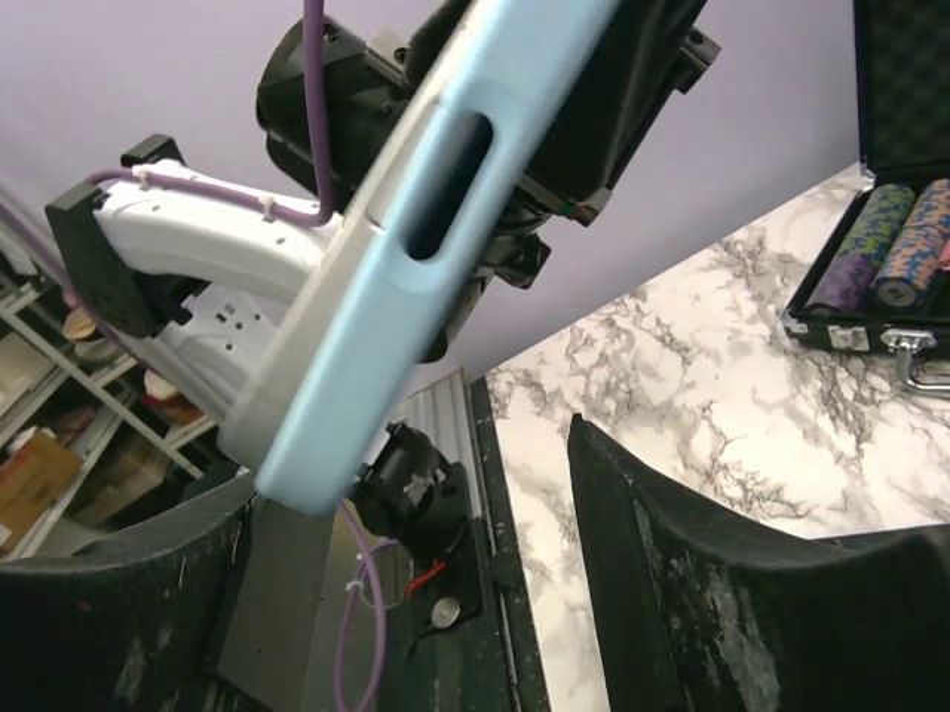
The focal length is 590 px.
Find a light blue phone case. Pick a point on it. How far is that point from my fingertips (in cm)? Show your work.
Where the fingertips would meet: at (455, 436), depth ~ 14.9 cm
Light blue phone case: at (515, 55), depth ~ 7.0 cm
Forward = object depth - fingertip depth = 7.0 - 14.9 = -7.9 cm
Right of the fingertips ~ 1.0 cm
Down from the fingertips ~ -5.6 cm
Total distance = sqrt(forward**2 + right**2 + down**2) = sqrt((-7.9)**2 + 1.0**2 + (-5.6)**2) = 9.7 cm
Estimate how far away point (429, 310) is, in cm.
7.6
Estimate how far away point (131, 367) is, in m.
2.366
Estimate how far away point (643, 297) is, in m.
0.727
